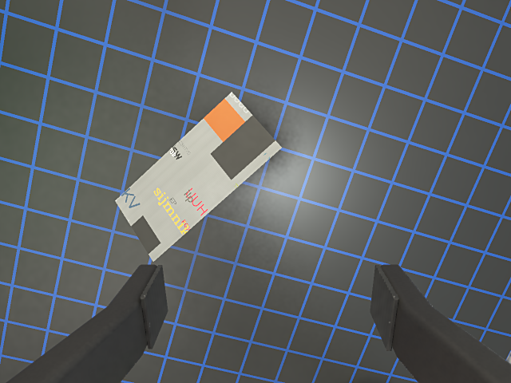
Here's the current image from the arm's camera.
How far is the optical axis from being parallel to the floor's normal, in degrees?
13
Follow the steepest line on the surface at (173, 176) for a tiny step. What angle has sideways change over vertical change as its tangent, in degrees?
59
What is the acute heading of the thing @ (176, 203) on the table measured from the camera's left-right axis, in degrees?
42
